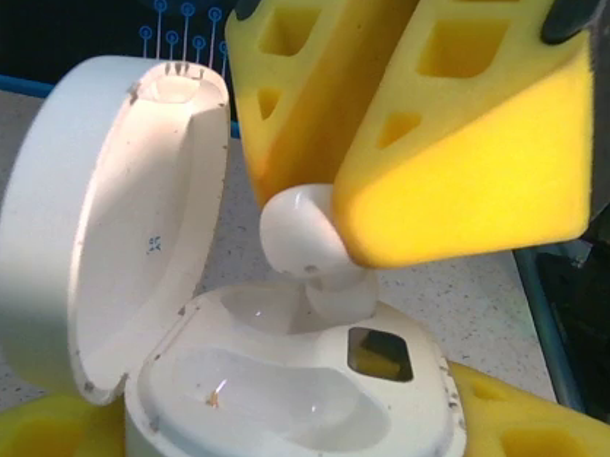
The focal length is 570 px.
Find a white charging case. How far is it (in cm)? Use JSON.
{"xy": [289, 427], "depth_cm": 5.7}
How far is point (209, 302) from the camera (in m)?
0.080
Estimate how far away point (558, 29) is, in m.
0.068
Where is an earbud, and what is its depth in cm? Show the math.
Location: (296, 232)
Endpoints: (283, 192), (347, 321)
Apparent size = √((347 − 283)² + (321 − 192)²) = 144 px
Actual size ≈ 2.0 cm
Distance from the camera = focal length × actual size / apparent size = 570 × 2.0 / 144 = 7.9 cm
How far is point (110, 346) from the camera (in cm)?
6.3
